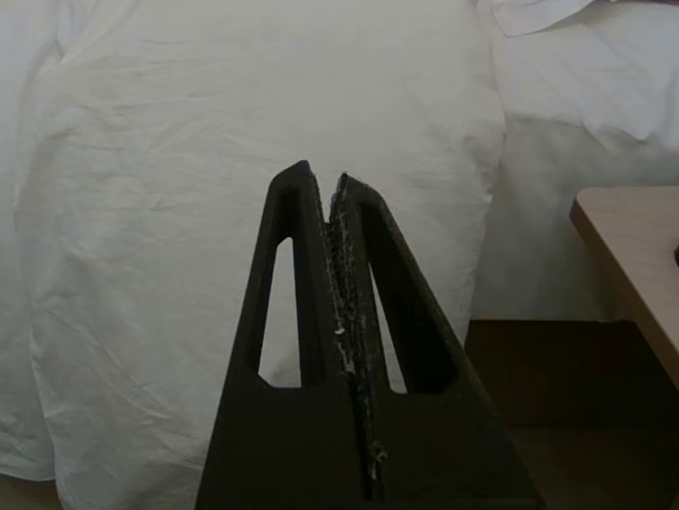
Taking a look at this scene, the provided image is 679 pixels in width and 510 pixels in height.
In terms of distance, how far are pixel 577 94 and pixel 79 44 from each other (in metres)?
0.40

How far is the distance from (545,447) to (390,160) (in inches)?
25.99

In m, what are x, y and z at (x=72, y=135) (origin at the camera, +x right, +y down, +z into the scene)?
(-0.193, -0.086, 0.449)

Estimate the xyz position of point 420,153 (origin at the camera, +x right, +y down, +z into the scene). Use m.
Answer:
(0.058, -0.074, 0.473)

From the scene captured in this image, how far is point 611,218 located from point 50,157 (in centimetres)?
41.9

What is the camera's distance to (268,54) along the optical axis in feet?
1.52

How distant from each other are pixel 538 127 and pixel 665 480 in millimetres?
656

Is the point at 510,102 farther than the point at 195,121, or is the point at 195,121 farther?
the point at 510,102

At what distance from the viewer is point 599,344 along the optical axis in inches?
34.47

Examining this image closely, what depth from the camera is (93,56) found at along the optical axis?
452 millimetres

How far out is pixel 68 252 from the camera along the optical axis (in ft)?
1.53

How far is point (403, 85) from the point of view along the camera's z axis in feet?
1.55

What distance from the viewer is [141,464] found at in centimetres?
52.4

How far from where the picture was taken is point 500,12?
1.975ft

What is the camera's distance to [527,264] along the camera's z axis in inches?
24.06

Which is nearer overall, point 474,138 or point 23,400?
point 474,138

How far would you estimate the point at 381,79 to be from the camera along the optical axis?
0.47 meters

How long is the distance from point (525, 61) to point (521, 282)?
0.20 metres

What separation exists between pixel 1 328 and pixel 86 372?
90mm

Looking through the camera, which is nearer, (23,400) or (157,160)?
(157,160)

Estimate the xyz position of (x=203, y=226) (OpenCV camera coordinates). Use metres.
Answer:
(-0.098, -0.021, 0.458)
